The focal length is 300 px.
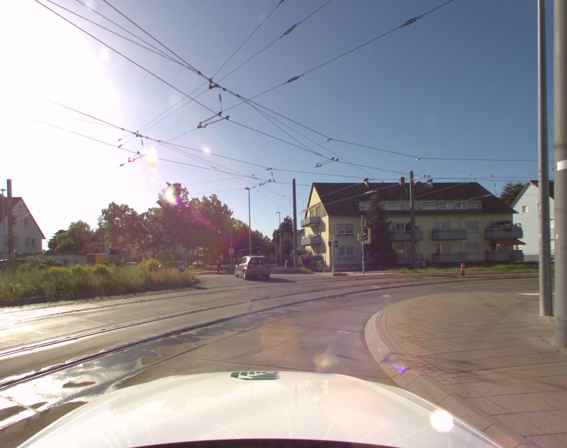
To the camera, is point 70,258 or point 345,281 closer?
point 345,281

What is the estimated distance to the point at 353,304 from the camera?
9.24 metres

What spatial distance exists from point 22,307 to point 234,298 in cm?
694

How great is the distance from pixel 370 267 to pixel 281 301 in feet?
76.8

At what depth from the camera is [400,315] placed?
269 inches

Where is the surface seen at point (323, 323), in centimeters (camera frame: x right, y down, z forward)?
(91, 228, 682)

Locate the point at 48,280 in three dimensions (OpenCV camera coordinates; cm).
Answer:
(-964, 225, 1104)

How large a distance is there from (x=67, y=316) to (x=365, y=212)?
34.9m

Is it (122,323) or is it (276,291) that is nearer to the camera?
(122,323)

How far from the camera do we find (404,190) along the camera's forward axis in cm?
4393

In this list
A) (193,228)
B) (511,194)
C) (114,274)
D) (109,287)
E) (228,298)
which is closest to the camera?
(228,298)

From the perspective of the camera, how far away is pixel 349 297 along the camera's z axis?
35.5 ft

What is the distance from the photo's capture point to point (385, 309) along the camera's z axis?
7.60m

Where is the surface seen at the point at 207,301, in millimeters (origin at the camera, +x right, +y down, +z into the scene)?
(-2659, 2660, 9874)

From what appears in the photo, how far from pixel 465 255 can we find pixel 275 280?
30332mm

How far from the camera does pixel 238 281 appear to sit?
57.4 feet

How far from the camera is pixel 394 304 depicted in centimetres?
833

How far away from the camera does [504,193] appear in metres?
68.4

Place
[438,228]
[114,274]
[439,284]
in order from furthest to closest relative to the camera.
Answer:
[438,228] > [439,284] > [114,274]

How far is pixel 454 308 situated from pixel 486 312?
689 mm

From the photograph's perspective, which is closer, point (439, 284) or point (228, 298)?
point (228, 298)

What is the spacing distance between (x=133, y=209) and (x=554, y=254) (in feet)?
173

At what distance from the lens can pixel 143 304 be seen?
9139 millimetres
